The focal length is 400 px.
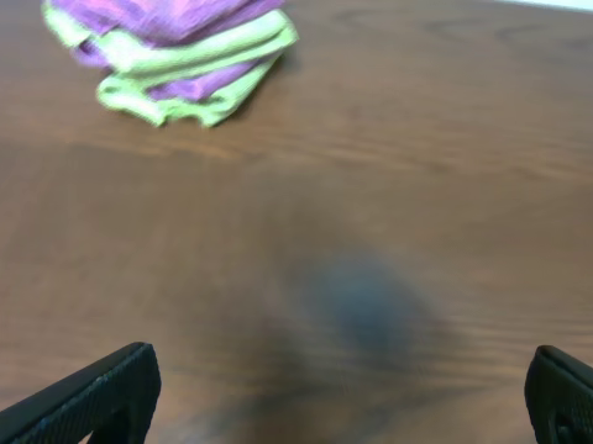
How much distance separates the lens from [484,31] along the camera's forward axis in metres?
0.488

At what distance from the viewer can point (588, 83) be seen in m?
0.437

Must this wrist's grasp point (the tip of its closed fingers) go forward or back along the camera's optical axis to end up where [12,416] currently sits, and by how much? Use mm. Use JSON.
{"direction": "back", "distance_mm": 29}

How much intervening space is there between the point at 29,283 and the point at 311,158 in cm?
22.0

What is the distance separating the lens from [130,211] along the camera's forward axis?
1.015ft

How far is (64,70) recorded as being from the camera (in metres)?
0.399

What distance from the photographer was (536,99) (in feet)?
1.355

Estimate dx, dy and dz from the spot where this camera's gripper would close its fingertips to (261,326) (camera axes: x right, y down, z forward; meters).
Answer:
(-0.031, 0.033, 0.167)

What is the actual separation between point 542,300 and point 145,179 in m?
0.317

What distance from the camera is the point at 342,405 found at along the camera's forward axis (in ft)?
0.771

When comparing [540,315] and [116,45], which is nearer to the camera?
[540,315]

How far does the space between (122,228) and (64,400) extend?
24.7 centimetres

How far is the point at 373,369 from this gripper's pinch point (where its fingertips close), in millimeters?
168

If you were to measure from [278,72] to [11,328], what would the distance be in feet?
1.013

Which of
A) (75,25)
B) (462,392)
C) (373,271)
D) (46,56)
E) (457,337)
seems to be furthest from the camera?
(46,56)

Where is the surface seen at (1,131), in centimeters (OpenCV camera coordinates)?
(-23.8, -7.4, 35.1)

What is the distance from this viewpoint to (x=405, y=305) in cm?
27.3

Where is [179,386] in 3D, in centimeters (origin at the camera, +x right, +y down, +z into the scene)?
(-6.7, 9.6, 24.0)

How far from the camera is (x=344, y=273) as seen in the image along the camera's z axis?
11.23 inches

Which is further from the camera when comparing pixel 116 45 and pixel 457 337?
pixel 116 45

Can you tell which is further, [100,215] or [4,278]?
[100,215]

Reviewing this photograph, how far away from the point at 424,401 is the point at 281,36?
1.031 ft

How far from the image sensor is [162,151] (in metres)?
0.346

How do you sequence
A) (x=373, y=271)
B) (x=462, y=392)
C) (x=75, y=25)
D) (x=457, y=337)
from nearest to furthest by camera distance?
(x=462, y=392) → (x=457, y=337) → (x=373, y=271) → (x=75, y=25)

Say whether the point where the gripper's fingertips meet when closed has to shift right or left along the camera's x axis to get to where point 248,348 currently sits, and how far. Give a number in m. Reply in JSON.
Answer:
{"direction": "left", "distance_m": 0.038}

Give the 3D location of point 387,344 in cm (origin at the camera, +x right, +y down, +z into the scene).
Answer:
(5.9, 8.0, 25.6)

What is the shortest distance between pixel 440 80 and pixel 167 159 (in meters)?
0.292
